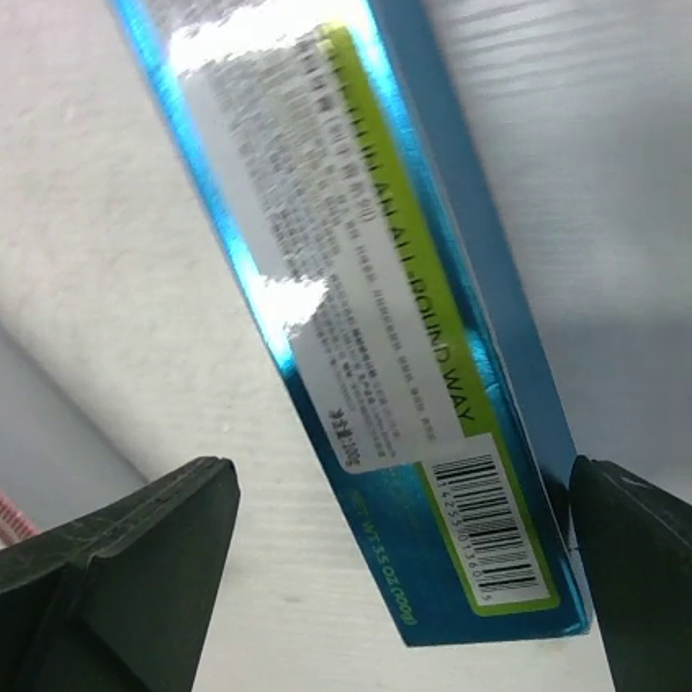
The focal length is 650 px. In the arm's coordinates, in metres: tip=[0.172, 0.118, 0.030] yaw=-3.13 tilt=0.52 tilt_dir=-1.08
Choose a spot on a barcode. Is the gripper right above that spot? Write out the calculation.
Barcode: at (470, 486)
Going straight down, the gripper lands at: (391, 458)
Gap right in the image ≈ 0.021 m
Gap up in the image ≈ 0.005 m (as if seen from straight overhead; perspective puts the point's pixel below the landing spot)
Image right, in the arm's axes = (cos(yaw), sin(yaw)) = (cos(-3.13), sin(-3.13)) = (-1.000, -0.012)
Image up, in the arm's axes = (-sin(yaw), cos(yaw)) = (0.012, -1.000)
Move = gap right × image right + gap up × image up = 0.021 × (-1.000, -0.012) + 0.005 × (0.012, -1.000) = (-0.021, -0.005) m
Goal = tip + move = (0.172, 0.118) + (-0.021, -0.005) = (0.151, 0.113) m
Distance to move = √((-0.021)² + (-0.005)²) = 0.022 m
Lined up (within 0.02 m)? 0.022 ≥ 0.02, so no
